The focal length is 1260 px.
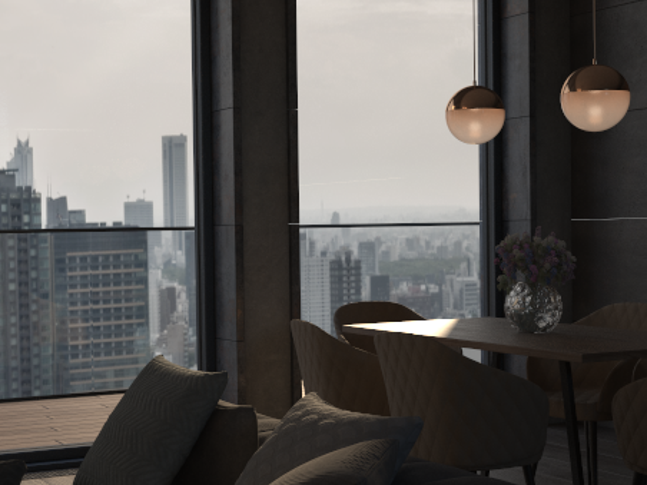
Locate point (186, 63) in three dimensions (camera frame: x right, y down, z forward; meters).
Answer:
(-0.73, -0.95, 6.66)

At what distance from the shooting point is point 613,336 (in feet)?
15.4

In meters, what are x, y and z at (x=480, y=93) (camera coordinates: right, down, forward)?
(0.62, -0.59, 5.14)

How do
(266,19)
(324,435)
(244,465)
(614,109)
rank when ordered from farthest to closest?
(266,19) > (614,109) > (244,465) > (324,435)

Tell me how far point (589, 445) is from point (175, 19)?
3.00m

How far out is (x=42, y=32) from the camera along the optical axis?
6.26m

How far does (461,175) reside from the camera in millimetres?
7568

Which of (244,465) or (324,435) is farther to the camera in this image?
(244,465)

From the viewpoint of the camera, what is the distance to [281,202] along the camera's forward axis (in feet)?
21.8

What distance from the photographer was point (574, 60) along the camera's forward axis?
24.9ft

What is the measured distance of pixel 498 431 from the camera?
13.6 feet

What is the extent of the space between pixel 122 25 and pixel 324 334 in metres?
2.57

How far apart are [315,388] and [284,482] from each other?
2.10 metres

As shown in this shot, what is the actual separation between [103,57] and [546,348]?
3.12 m

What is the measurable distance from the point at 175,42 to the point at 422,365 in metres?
3.08

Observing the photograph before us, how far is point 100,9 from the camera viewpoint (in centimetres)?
642

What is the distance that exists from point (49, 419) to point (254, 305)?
47.4 inches

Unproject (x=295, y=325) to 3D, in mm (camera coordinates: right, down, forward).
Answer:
(-109, 318, 4840)

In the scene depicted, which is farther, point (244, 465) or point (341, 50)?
point (341, 50)

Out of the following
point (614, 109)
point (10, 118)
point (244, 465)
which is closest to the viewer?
point (244, 465)

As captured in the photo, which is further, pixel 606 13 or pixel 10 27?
pixel 606 13

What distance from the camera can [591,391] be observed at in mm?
5411

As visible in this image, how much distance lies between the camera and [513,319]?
16.0ft
